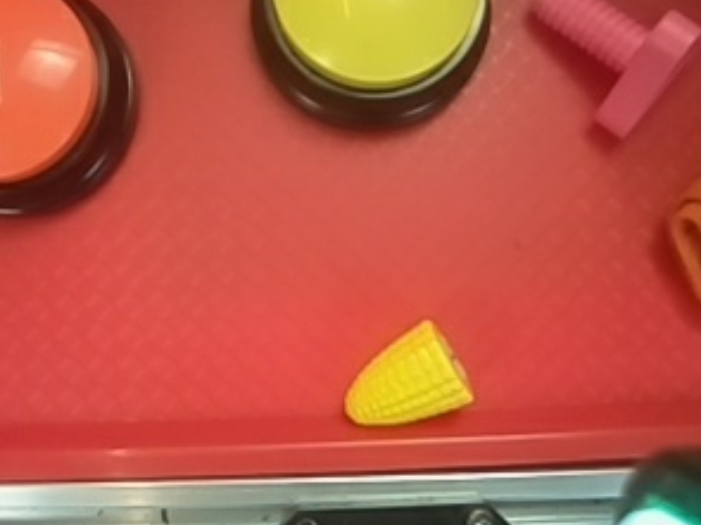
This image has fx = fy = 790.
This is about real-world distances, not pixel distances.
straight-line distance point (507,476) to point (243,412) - 98 mm
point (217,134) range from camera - 295 mm
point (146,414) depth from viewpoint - 286 mm
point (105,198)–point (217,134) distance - 48 mm
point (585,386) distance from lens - 290 mm
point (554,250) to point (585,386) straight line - 51 mm
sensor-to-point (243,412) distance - 287 mm
